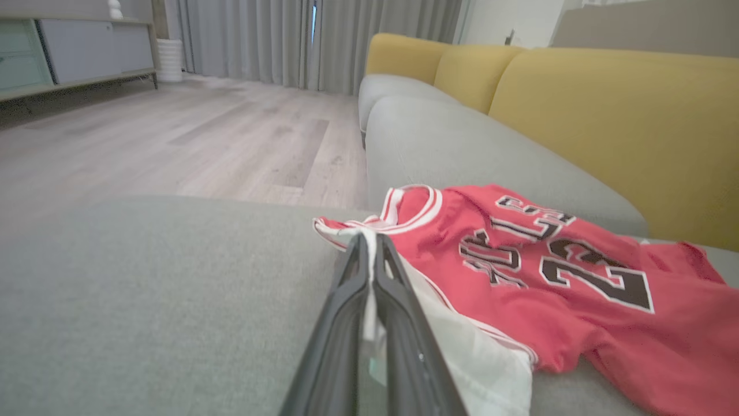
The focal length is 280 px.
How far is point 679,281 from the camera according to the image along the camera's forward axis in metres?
0.213

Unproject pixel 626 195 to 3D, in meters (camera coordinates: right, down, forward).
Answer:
(0.641, -0.064, 0.684)

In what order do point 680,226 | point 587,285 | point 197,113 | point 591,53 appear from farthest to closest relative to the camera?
point 197,113 > point 591,53 > point 680,226 > point 587,285

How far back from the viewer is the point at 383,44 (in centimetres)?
232.7

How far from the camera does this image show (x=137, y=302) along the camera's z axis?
191 millimetres

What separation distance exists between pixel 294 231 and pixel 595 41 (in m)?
1.639

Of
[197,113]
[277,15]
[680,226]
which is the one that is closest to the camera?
[680,226]

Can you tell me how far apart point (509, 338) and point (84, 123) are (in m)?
2.084

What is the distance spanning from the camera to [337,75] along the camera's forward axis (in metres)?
3.162

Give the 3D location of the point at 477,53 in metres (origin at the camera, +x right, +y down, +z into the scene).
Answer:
(0.640, -1.000, 1.657)

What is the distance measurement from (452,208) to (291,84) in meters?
3.415

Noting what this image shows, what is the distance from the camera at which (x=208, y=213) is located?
292 millimetres

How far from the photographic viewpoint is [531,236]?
9.91 inches

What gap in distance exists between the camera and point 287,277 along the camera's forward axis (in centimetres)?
22.7

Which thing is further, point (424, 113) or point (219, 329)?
point (424, 113)

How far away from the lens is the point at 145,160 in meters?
1.156

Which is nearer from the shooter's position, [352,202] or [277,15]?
[352,202]

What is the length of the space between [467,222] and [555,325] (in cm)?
11.1

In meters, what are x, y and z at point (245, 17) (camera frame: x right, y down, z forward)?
(-1.274, -2.093, 2.826)

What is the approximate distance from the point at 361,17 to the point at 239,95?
1.544m

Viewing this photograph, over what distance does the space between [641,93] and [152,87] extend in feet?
9.884

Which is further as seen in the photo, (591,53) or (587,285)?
(591,53)

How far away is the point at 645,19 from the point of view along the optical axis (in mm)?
979
